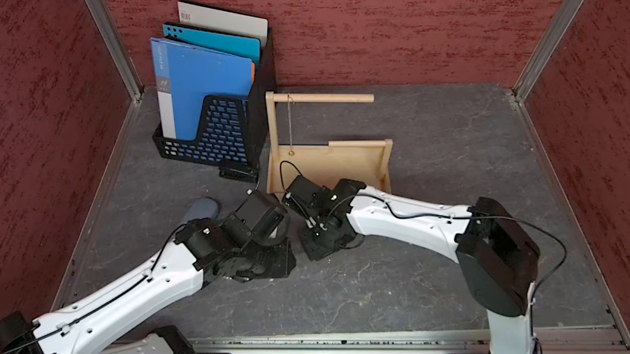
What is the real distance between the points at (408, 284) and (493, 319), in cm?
30.4
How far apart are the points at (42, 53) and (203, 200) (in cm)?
47.0
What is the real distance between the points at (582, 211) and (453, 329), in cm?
46.9
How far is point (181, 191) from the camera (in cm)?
101.4
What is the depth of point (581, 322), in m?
0.827
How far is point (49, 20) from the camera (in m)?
0.861
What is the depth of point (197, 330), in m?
0.806
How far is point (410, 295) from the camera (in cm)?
85.6
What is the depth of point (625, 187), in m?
0.864
